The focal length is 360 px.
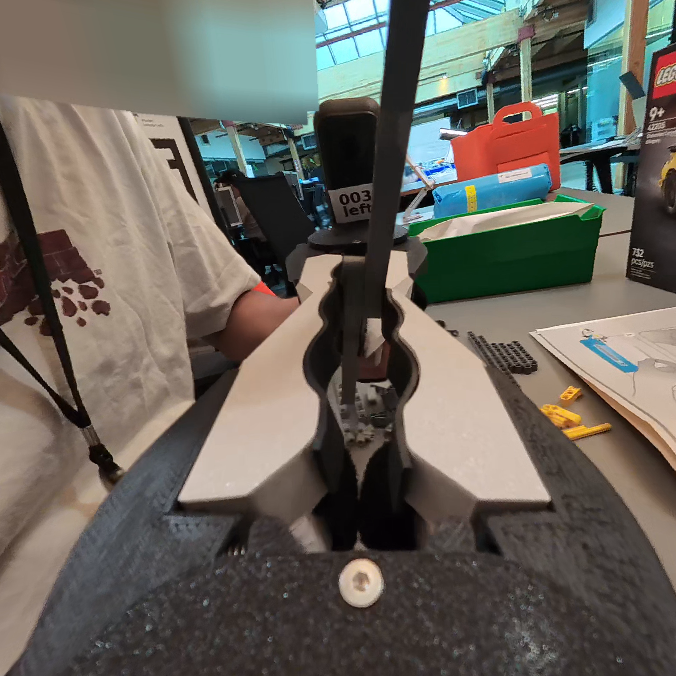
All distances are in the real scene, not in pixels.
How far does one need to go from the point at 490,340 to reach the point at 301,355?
366 mm

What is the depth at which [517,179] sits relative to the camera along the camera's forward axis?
1.104 metres

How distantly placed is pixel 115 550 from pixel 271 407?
3.6 cm

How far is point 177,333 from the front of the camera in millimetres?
427

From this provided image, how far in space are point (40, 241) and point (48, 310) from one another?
59 mm

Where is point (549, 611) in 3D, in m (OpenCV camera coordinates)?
(0.028, 0.036, 0.045)

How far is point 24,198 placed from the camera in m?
0.287

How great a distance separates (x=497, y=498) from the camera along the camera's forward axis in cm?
6.2

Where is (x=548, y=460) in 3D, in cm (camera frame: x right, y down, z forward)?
(4.2, 2.4, 6.7)

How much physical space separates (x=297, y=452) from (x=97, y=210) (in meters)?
0.375

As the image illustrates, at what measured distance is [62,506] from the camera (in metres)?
0.287

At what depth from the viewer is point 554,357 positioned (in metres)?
0.349

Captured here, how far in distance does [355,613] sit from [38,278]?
0.340 meters

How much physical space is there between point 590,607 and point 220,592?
0.051m

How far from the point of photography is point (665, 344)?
1.036ft

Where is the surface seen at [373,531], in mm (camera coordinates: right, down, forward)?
(25, 124, 230)

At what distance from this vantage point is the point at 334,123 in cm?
22.6

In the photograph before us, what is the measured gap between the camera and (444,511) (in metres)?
0.065
